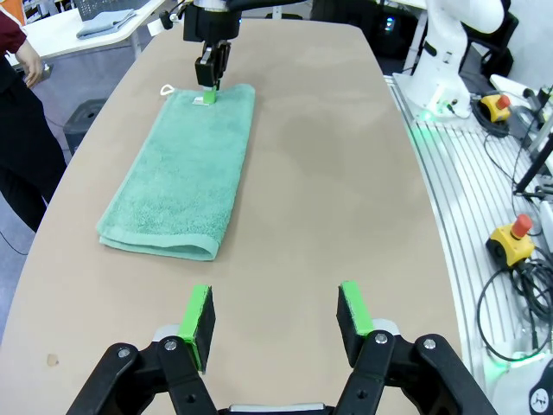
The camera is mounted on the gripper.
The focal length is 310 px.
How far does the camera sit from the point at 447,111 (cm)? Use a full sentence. From the lens, the point at 447,111 is about 75 centimeters away.
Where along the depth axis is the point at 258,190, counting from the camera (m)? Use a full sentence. The point at 258,190 has a depth from the camera of 0.44 meters.
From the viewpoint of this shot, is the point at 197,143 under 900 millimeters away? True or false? True.
